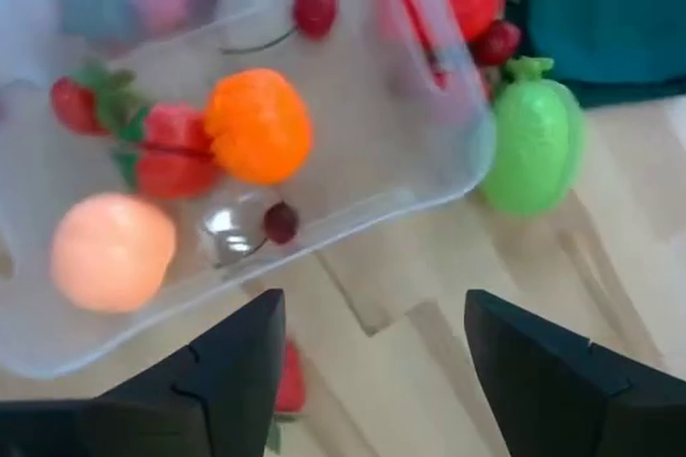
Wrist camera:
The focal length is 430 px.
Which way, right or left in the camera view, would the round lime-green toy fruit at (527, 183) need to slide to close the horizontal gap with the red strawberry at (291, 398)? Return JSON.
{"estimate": "left"}
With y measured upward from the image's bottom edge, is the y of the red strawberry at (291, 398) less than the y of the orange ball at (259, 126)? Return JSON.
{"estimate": "yes"}
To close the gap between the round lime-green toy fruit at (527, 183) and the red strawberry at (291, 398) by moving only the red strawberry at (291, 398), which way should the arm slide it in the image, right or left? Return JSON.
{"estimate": "right"}
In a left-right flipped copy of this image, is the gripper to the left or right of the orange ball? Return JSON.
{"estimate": "left"}
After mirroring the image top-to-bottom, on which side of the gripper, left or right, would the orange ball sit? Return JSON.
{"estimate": "left"}
